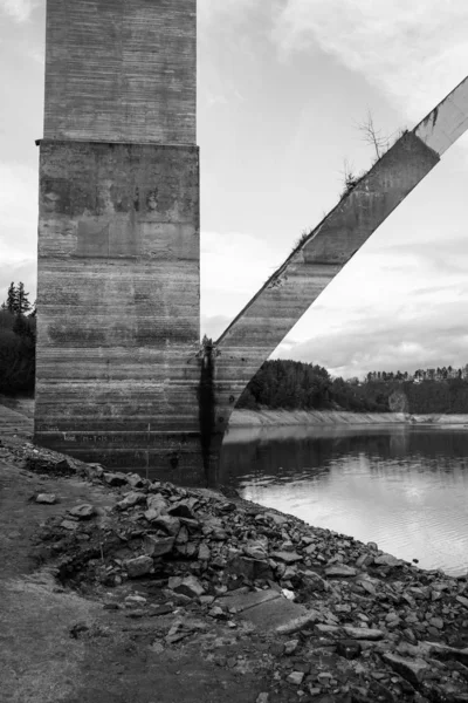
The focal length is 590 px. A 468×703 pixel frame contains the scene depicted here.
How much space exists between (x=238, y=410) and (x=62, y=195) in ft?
211

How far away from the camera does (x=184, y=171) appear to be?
496 inches

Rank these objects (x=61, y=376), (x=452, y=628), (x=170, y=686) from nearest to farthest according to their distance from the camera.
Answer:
1. (x=170, y=686)
2. (x=452, y=628)
3. (x=61, y=376)

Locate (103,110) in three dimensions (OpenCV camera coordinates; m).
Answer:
(-2.83, -5.22, 12.73)

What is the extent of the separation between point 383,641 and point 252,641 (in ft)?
3.26

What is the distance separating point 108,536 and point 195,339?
6654 mm

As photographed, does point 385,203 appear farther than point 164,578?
Yes

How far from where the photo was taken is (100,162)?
12531 mm

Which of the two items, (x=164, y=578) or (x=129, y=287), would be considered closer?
(x=164, y=578)

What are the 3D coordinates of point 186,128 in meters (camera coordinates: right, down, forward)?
(-1.03, -4.86, 12.77)

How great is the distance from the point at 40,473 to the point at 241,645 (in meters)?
5.73

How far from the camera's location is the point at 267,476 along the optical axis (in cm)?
2097

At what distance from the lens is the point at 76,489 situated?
8.12m

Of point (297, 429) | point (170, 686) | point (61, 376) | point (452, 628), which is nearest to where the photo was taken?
point (170, 686)

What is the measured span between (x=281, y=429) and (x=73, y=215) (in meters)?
61.1

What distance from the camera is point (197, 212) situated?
1258cm

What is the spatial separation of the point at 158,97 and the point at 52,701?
12.2m

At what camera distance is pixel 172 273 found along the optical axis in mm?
12469

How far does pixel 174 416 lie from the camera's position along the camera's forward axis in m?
12.2

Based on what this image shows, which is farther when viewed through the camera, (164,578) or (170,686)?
(164,578)

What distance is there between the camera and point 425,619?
17.8ft

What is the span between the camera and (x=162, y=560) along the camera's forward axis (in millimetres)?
5723

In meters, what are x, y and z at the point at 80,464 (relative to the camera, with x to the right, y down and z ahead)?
(-2.67, 1.96, 10.16)
